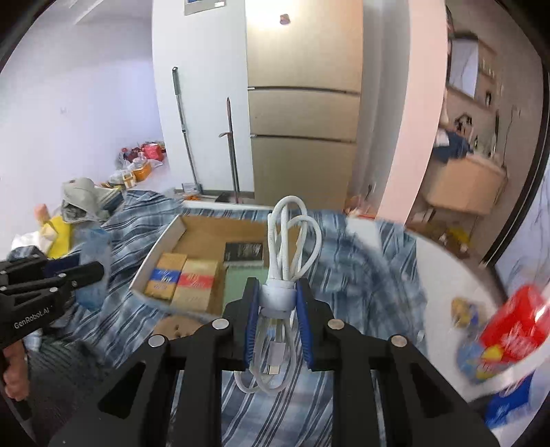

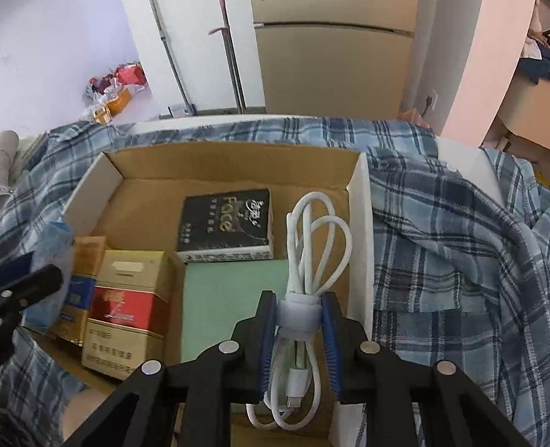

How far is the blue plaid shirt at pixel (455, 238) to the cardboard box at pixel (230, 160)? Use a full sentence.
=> As the crow flies, the blue plaid shirt at pixel (455, 238) to the cardboard box at pixel (230, 160) is 18.0 cm.
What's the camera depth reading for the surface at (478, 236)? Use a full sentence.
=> Seen from the camera, the surface at (478, 236) lies at a depth of 13.9 cm.
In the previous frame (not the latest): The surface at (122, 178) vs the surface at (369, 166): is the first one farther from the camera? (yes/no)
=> Yes
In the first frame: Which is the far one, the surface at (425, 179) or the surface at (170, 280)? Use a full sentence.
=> Of the surface at (425, 179) and the surface at (170, 280), the more distant from the viewpoint is the surface at (425, 179).
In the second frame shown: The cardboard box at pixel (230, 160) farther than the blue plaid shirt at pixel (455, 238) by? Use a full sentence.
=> The depth offset of the cardboard box at pixel (230, 160) relative to the blue plaid shirt at pixel (455, 238) is 4.1 cm.
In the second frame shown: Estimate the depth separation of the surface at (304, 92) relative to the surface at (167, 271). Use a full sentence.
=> Relative to the surface at (167, 271), the surface at (304, 92) is further back by 69.7 cm.
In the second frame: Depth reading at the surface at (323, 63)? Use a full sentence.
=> The depth of the surface at (323, 63) is 73.5 cm.
